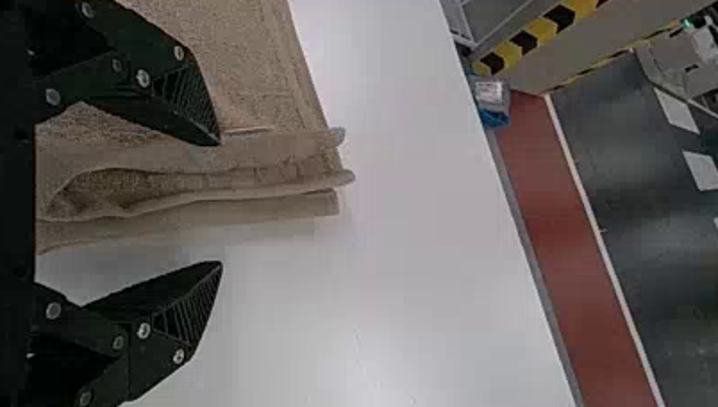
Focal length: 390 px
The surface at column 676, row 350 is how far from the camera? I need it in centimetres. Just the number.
281.5

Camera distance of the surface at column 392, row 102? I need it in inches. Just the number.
13.4

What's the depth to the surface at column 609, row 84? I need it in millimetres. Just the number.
4065

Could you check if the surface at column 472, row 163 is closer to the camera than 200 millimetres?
no

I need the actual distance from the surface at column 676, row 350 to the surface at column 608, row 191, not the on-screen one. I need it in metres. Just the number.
1.242

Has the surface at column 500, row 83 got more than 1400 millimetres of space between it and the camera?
yes

